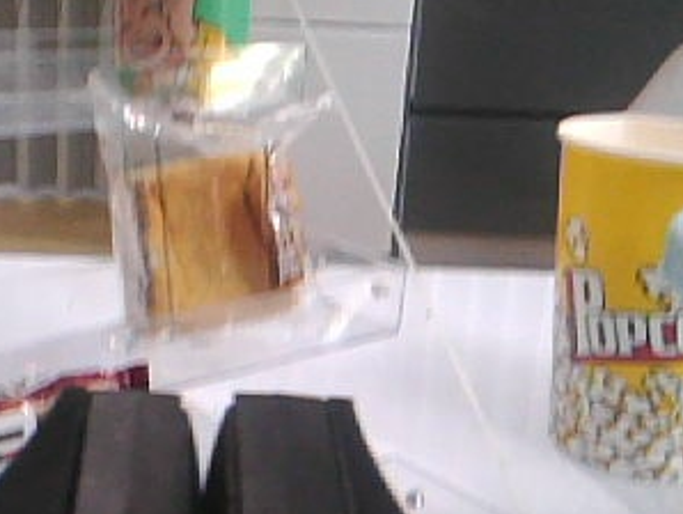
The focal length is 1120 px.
extra depth of the surface at (411, 487) over the surface at (166, 414) ... 49 centimeters.
sensor-to-surface at (140, 370) distance ... 40 centimeters.
the surface at (381, 421) camera depth ... 68 centimeters.
